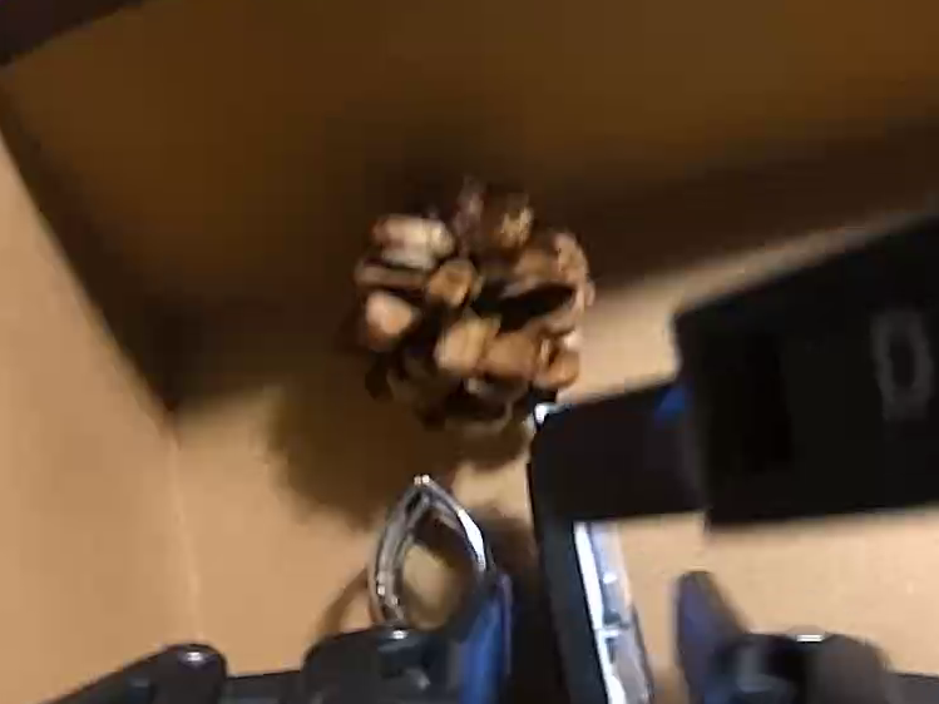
in the frame, does the brown cardboard box located at x=727, y=36 sit left or right of the pine cone? Return JSON. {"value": "right"}
Does the pine cone exceed the width that fits between gripper fingers opened to 2 cm? Return JSON. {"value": true}
Using the pine cone as the anchor, which vertical direction in the image is the brown cardboard box located at x=727, y=36? Answer up or down. Return JSON. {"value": "up"}
